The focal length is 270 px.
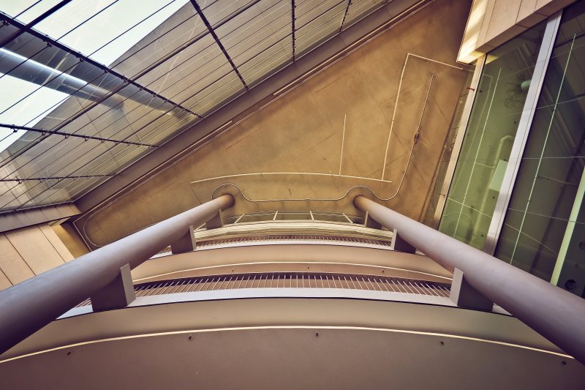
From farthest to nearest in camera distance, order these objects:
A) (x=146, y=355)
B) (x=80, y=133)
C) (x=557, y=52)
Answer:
(x=80, y=133), (x=557, y=52), (x=146, y=355)

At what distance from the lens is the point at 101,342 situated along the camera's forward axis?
184 inches

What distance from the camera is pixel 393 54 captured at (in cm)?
1363

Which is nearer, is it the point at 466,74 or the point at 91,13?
the point at 91,13

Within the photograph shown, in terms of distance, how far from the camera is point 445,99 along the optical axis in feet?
45.6

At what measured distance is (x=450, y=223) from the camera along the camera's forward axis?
11.8 m

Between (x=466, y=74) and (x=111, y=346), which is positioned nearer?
(x=111, y=346)

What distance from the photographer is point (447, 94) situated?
544 inches

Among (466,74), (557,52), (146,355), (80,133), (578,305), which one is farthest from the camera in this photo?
(466,74)

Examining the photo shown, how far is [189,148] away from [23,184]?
6.81m

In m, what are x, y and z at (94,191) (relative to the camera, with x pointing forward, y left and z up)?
(14.06, 10.44, 0.19)

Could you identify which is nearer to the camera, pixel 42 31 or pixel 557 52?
pixel 42 31

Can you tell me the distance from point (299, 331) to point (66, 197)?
1411cm

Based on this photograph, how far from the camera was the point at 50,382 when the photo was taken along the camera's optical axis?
4379 millimetres

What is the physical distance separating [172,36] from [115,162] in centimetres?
814

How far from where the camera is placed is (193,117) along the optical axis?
13141 millimetres

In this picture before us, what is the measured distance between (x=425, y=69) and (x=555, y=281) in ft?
36.8

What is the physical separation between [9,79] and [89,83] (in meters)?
1.65

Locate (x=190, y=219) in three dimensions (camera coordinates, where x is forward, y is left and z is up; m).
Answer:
(9.59, 3.67, -0.87)

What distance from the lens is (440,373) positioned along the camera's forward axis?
455 centimetres

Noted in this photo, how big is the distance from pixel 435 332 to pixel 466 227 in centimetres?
673

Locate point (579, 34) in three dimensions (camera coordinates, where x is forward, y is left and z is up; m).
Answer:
(6.66, -7.17, 4.02)

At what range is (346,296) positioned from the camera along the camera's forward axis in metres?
5.18
